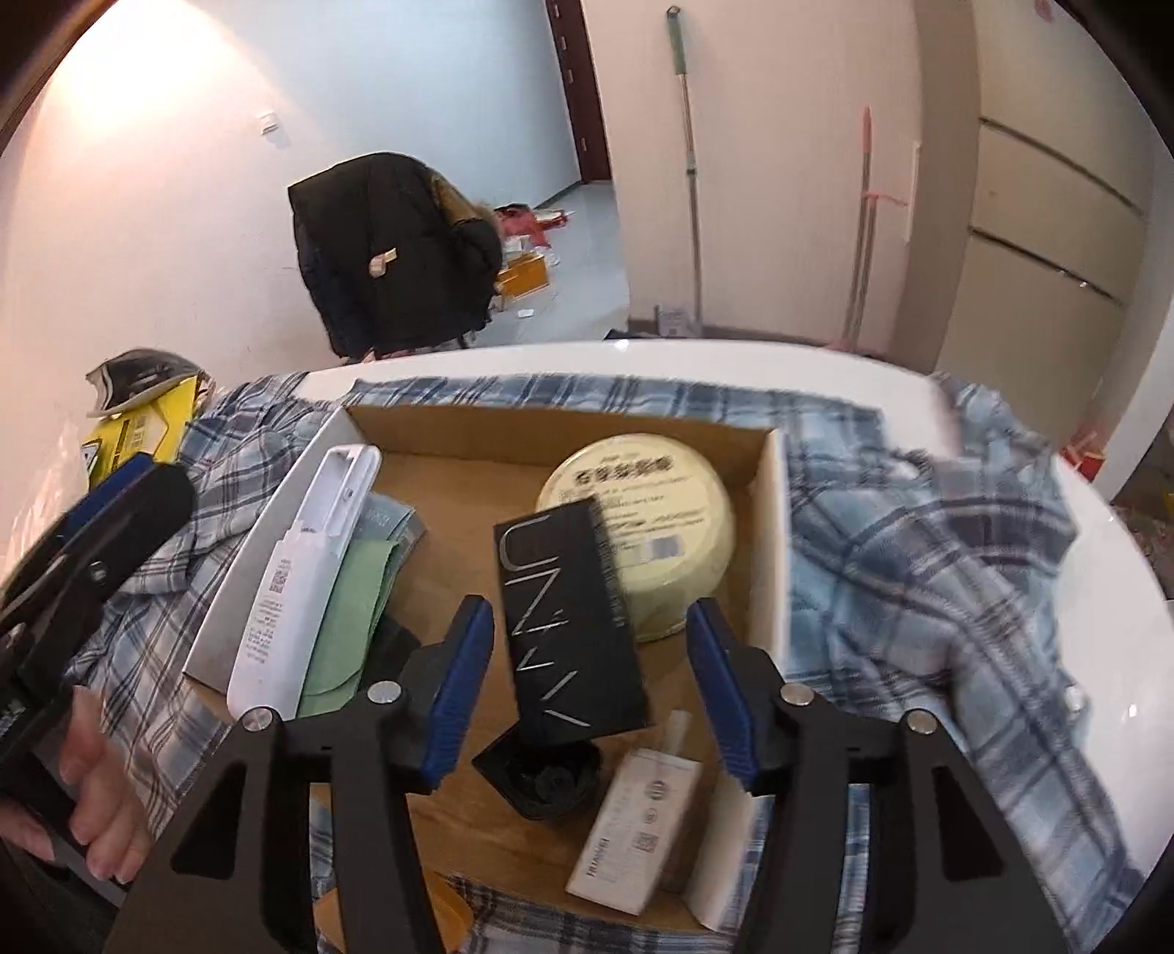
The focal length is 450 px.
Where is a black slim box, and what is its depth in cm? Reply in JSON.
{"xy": [566, 624], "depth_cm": 11.6}
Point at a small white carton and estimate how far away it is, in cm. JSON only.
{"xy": [635, 830], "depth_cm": 9.3}
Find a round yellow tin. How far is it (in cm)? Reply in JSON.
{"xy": [646, 514], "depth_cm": 15.1}
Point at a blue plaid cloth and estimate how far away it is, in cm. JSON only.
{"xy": [918, 558], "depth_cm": 15.0}
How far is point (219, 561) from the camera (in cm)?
24.0
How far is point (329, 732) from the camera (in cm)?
6.3
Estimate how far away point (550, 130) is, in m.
2.86
